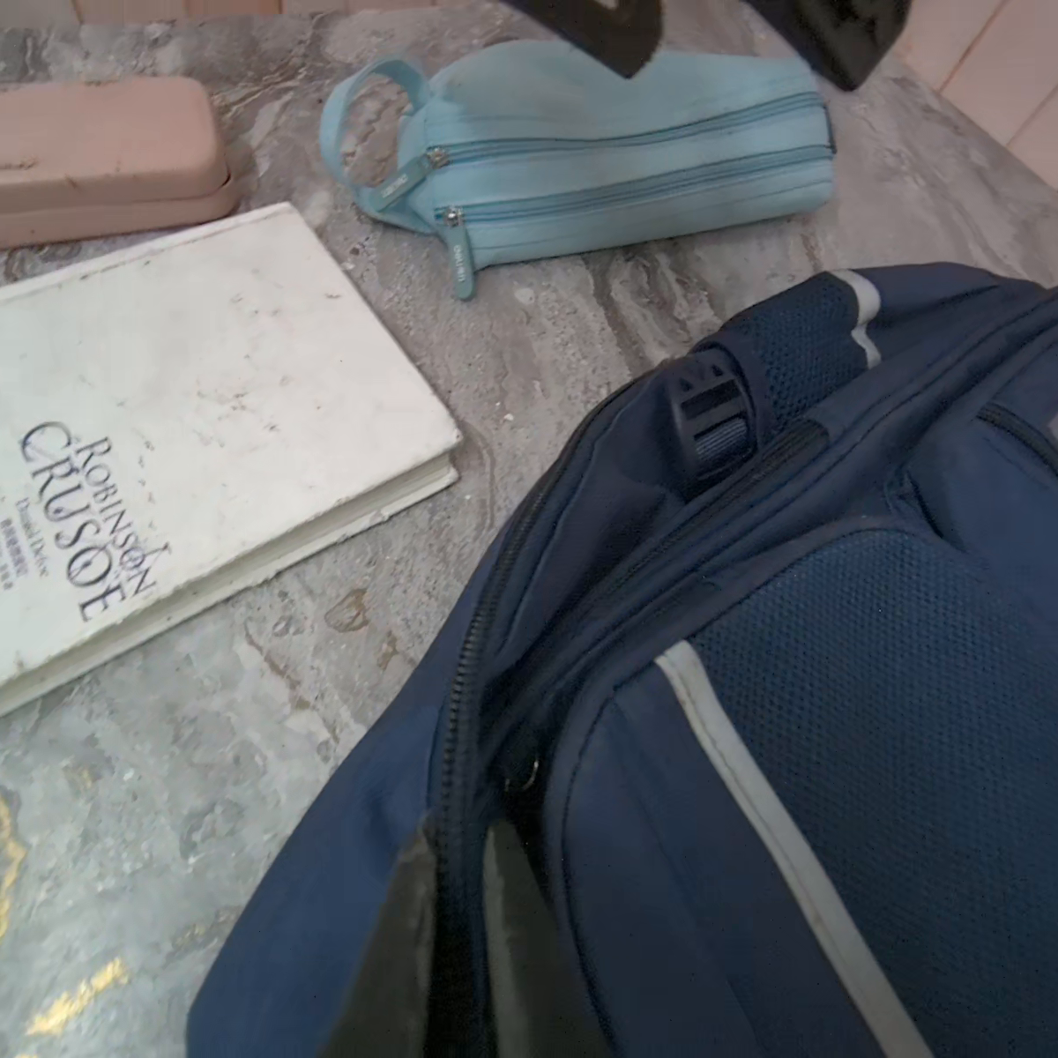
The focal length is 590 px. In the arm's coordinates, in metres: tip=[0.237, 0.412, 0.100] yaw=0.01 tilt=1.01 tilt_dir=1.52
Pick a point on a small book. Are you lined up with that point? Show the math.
Small book: pixel (2, 479)
Spot straight below the gripper: (452, 855)
Gap right in the picture: about -0.140 m
Gap up in the picture: about 0.104 m
Picture right, in the arm's axes = (cos(yaw), sin(yaw)) = (cos(0.01), sin(0.01)) = (1.000, 0.010)
Picture up, in the arm's axes = (-sin(yaw), cos(yaw)) = (-0.010, 1.000)
Move = gap right * picture right + gap up * picture up = -0.140 * (1.000, 0.010) + 0.104 * (-0.010, 1.000) = (-0.141, 0.103) m
Goal = tip + move = (0.237, 0.412) + (-0.141, 0.103) = (0.096, 0.515) m
Distance to move = sqrt((-0.141)^2 + 0.103^2) = 0.175 m
Lined up (within 0.02 m)? 0.175 >= 0.02, so no
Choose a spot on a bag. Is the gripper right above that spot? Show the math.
Bag: pixel (555, 160)
Spot straight below the gripper: (452, 855)
Gap right in the picture: about 0.051 m
Gap up in the picture: about 0.266 m
Picture right, in the arm's axes = (cos(yaw), sin(yaw)) = (cos(0.01), sin(0.01)) = (1.000, 0.010)
Picture up, in the arm's axes = (-sin(yaw), cos(yaw)) = (-0.010, 1.000)
Move = gap right * picture right + gap up * picture up = 0.051 * (1.000, 0.010) + 0.266 * (-0.010, 1.000) = (0.048, 0.267) m
Goal = tip + move = (0.237, 0.412) + (0.048, 0.267) = (0.285, 0.679) m
Distance to move = sqrt(0.048^2 + 0.267^2) = 0.271 m
Lined up (within 0.02 m)? 0.271 >= 0.02, so no
